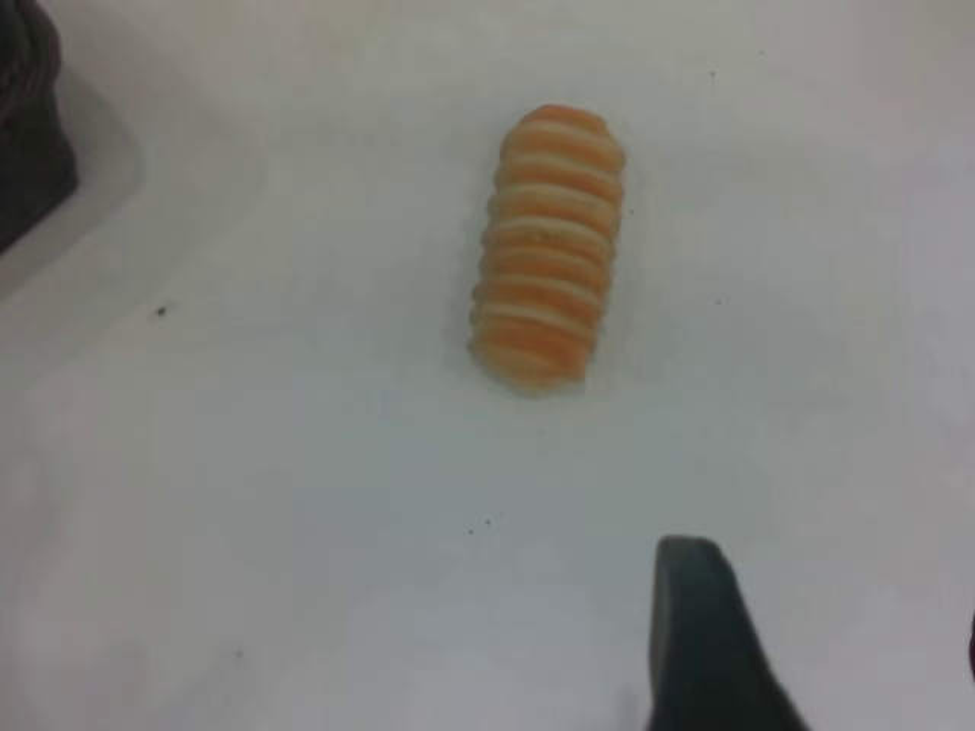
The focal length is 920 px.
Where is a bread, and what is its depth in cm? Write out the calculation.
Pixel: (549, 245)
Edge pixels: (524, 390), (573, 108)
Size in pixels = sqrt((573 - 524)^2 + (390 - 108)^2) = 286 px
Actual size: about 14.2 cm
Distance from the camera = focal length * actual size / size in pixels = 920 * 14.2 / 286 = 45.7 cm
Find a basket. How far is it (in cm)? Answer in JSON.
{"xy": [31, 137], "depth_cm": 43.5}
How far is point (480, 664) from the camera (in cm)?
39.5
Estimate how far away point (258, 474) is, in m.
0.43
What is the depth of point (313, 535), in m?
0.42
